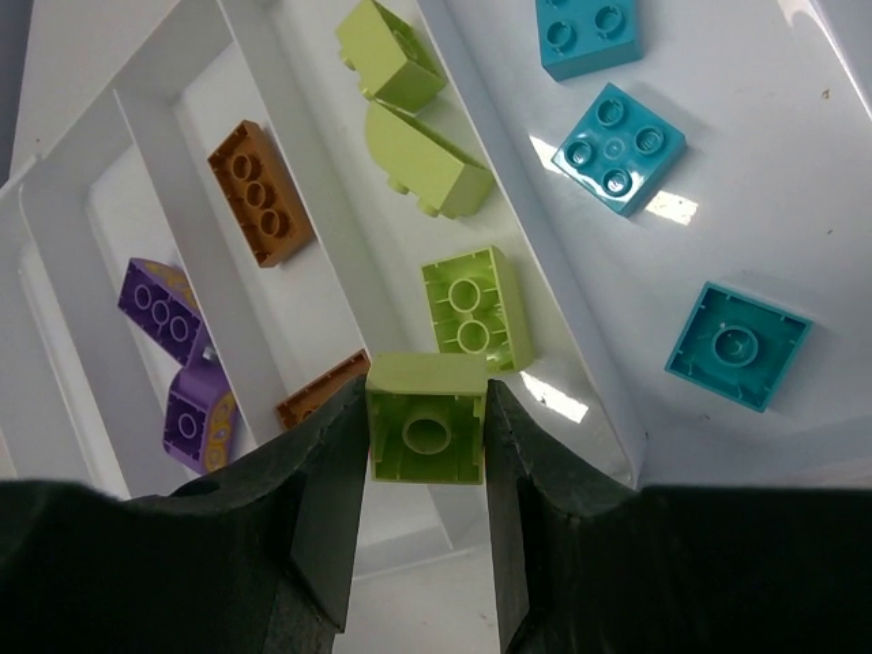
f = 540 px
**Question:** From the camera's view, to catch the lime green lego at pixel (425,398) before it topples sideways into the purple lego at pixel (156,300), put the support on its left or right side?
**Answer:** left

**Question:** From the viewpoint of someone standing in front of the camera but facing away from the lens, on which side, right or left, does the purple lego at pixel (156,300) sit relative to the lime green lego at pixel (425,398)?
**Answer:** left

